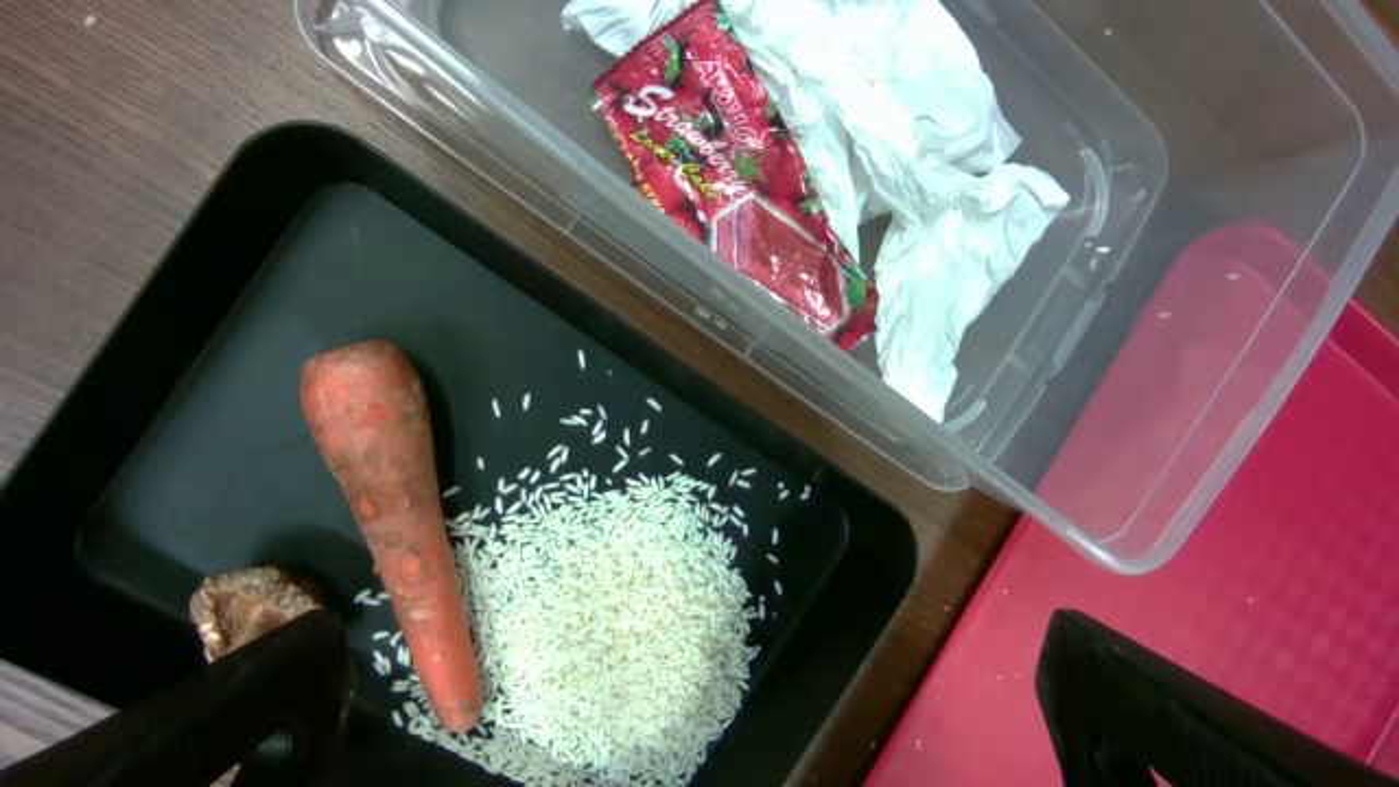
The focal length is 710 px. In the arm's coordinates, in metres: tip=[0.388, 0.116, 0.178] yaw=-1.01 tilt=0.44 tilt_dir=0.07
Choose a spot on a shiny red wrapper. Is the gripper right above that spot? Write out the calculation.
Shiny red wrapper: pixel (731, 184)
Going straight down, the gripper lands at: (594, 448)
Offset right in the image ≈ 0.048 m
Offset up in the image ≈ 0.100 m
Image right, in the arm's axes = (cos(yaw), sin(yaw)) = (cos(-1.01), sin(-1.01)) = (0.532, -0.847)
Image up, in the arm's axes = (-sin(yaw), cos(yaw)) = (0.847, 0.532)
Move = offset right × image right + offset up × image up = 0.048 × (0.532, -0.847) + 0.100 × (0.847, 0.532) = (0.110, 0.013) m
New position = tip + move = (0.388, 0.116) + (0.110, 0.013) = (0.498, 0.129) m
Distance to move = √(0.110² + 0.013²) = 0.111 m
Lined up (within 0.02 m)? 0.111 ≥ 0.02, so no
